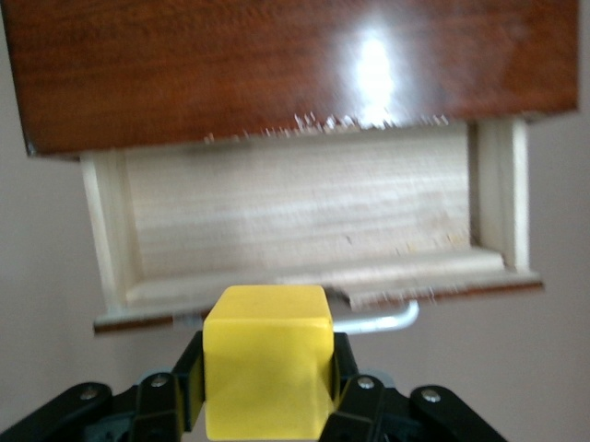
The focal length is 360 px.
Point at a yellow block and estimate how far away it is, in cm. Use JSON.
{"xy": [267, 368], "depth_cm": 13.4}
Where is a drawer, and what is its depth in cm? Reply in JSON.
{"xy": [304, 221], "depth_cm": 30.7}
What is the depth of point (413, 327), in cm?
45.0
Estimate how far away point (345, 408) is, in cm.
10.1
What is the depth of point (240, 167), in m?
0.300
